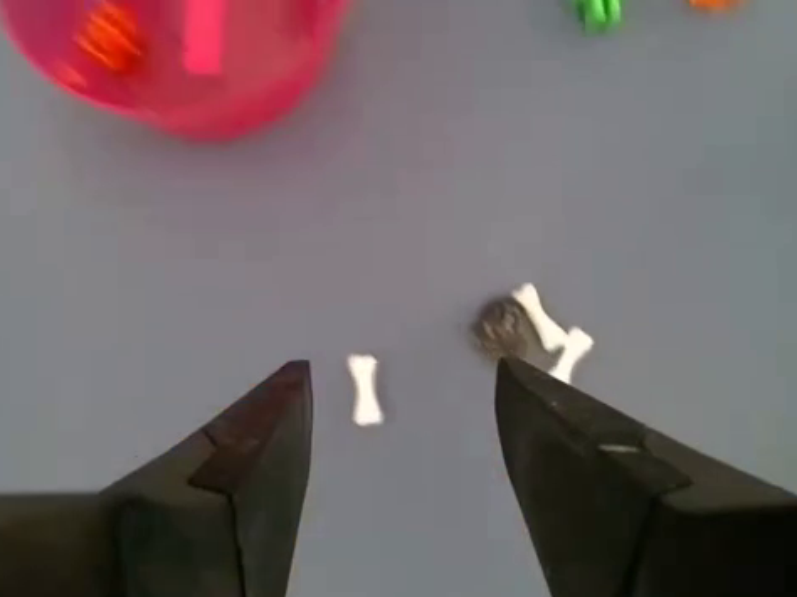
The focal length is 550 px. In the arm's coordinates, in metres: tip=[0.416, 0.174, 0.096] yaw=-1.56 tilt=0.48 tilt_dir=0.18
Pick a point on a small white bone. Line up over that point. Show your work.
Small white bone: pixel (362, 362)
Where the gripper would land: (403, 380)
Offset right in the picture ≈ -0.015 m
Offset up in the picture ≈ 0.007 m
Picture right, in the arm's axes = (cos(yaw), sin(yaw)) = (cos(-1.56), sin(-1.56)) = (0.011, -1.000)
Picture up, in the arm's axes = (-sin(yaw), cos(yaw)) = (1.000, 0.011)
Move = offset right × picture right + offset up × picture up = -0.015 × (0.011, -1.000) + 0.007 × (1.000, 0.011) = (0.007, 0.015) m
Goal = tip + move = (0.416, 0.174) + (0.007, 0.015) = (0.423, 0.189) m
Length of the move = √(0.007² + 0.015²) = 0.017 m
Lined up to begin with (within 0.02 m)? 0.017 < 0.02, so yes
